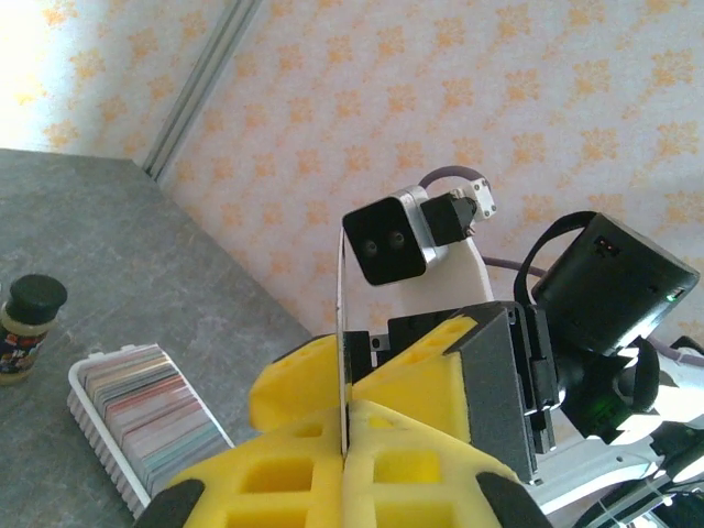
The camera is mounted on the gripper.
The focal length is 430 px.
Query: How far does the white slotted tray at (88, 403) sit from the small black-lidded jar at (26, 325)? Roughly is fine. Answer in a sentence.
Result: The direct distance between the small black-lidded jar at (26, 325) and the white slotted tray at (88, 403) works out to 3 inches.
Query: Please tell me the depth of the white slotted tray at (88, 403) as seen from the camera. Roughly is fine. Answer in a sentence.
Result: The estimated depth of the white slotted tray at (88, 403) from the camera is 15 inches.
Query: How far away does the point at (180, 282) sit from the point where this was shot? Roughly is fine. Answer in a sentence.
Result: The distance from the camera to the point at (180, 282) is 26 inches.
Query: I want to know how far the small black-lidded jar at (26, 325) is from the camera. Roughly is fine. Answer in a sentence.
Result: The range from the camera to the small black-lidded jar at (26, 325) is 14 inches.
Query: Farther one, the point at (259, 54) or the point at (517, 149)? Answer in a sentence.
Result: Of the point at (259, 54) and the point at (517, 149), the one farther from the camera is the point at (259, 54).
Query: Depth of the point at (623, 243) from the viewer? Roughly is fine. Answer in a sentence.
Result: The z-distance from the camera to the point at (623, 243) is 8 inches.
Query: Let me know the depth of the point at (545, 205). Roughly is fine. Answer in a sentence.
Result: The point at (545, 205) sits 26 inches from the camera.
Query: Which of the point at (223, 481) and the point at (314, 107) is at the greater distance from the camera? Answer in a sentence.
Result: Looking at the point at (223, 481) and the point at (314, 107), the one further back is the point at (314, 107).
